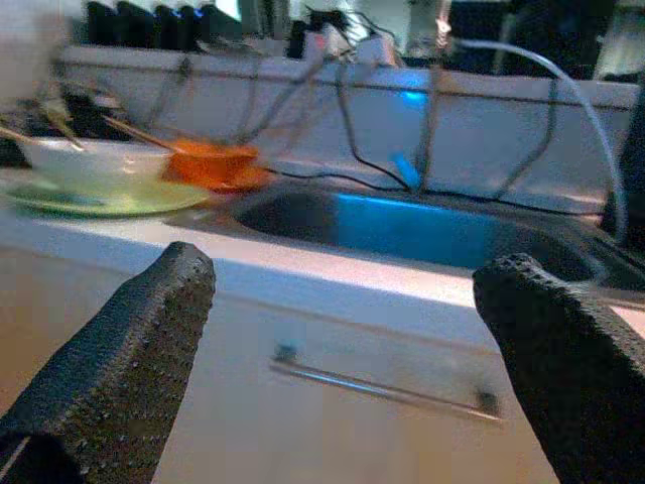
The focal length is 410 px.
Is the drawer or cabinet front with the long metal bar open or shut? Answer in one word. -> shut
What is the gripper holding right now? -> nothing
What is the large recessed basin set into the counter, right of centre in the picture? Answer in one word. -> sink
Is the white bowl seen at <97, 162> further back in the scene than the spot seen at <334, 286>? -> yes
